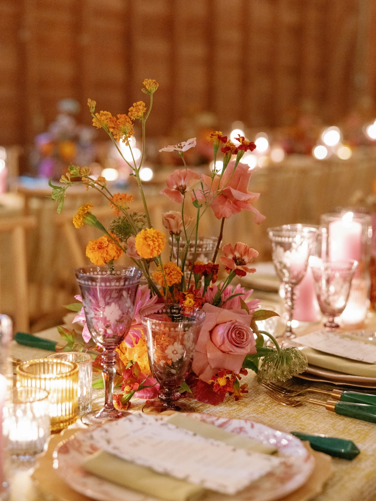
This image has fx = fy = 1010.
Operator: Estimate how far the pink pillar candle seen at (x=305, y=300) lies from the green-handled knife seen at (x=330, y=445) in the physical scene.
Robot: 0.537 m
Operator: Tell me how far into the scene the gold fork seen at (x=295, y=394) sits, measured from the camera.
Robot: 1.271 m
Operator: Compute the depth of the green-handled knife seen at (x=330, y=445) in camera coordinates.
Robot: 1.099 m
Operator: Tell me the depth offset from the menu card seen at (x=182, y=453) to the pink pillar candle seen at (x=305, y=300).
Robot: 0.600 m
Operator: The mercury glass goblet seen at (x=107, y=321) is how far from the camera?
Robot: 1.150 m
